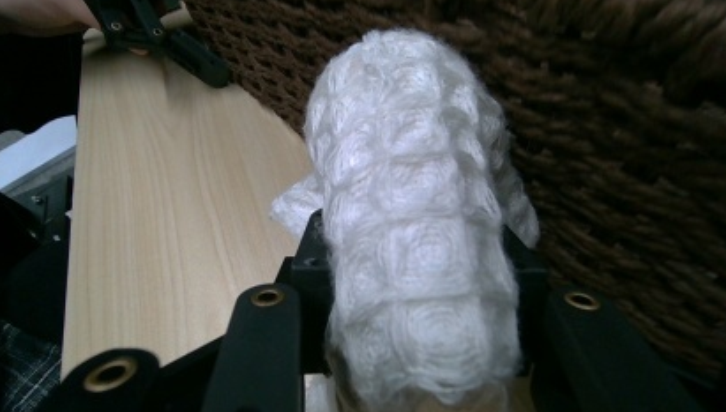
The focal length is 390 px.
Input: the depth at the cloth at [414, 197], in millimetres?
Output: Roughly 65 mm
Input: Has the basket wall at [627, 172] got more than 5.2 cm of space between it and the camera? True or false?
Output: True
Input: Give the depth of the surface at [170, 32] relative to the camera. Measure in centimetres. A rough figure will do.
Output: Roughly 25 cm
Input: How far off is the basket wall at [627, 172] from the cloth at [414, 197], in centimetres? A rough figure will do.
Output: Roughly 5 cm
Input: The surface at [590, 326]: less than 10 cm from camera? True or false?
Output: True
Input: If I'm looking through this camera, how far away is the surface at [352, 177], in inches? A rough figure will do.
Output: Roughly 3 in
